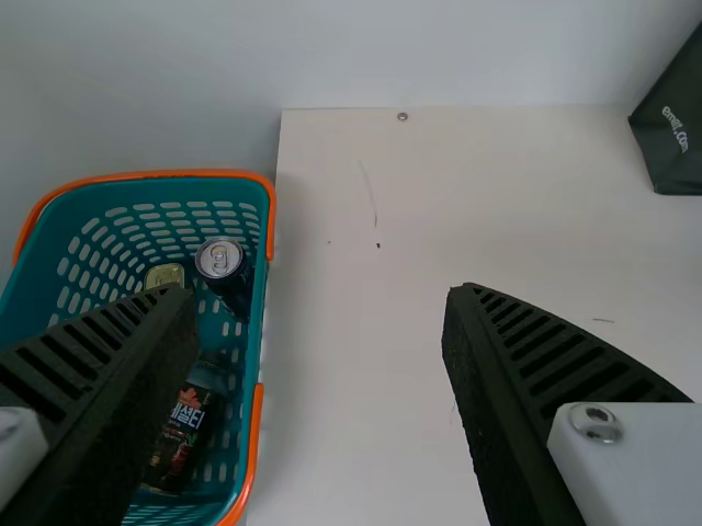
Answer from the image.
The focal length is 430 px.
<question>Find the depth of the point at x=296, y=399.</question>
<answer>Somewhere near 42.7 cm.</answer>
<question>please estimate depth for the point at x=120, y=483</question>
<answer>7.8 cm or so.</answer>
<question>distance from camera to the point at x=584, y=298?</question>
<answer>Approximately 46.5 cm.</answer>
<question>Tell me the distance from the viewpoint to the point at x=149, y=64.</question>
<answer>53.5 cm or so.</answer>
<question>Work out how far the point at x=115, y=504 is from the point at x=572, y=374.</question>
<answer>approx 8.8 cm</answer>
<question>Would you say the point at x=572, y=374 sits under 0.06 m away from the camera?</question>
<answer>Nope</answer>
